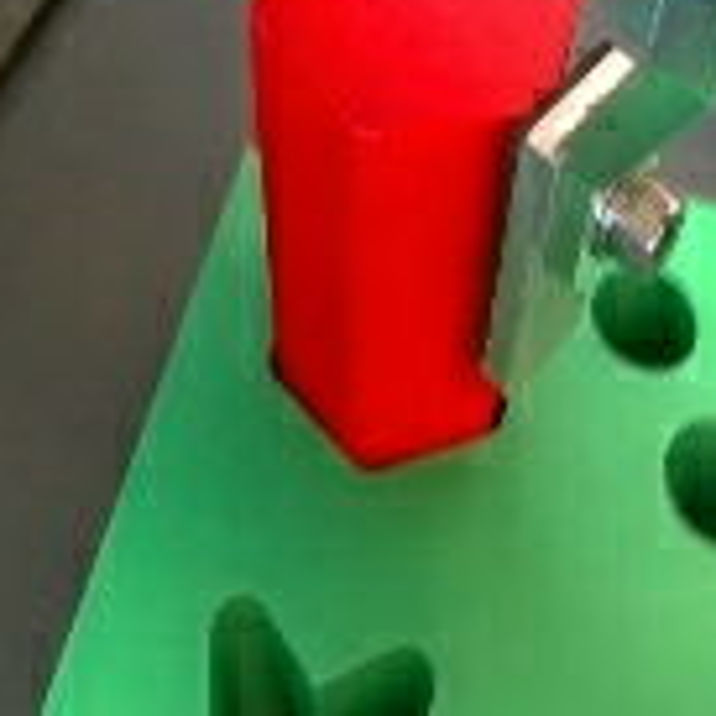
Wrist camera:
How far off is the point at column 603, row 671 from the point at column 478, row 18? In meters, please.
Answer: 0.081
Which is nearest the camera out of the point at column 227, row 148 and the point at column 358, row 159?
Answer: point at column 358, row 159
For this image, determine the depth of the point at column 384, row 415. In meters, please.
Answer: 0.143
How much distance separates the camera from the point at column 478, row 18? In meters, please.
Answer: 0.121
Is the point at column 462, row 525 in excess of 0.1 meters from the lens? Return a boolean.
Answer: true
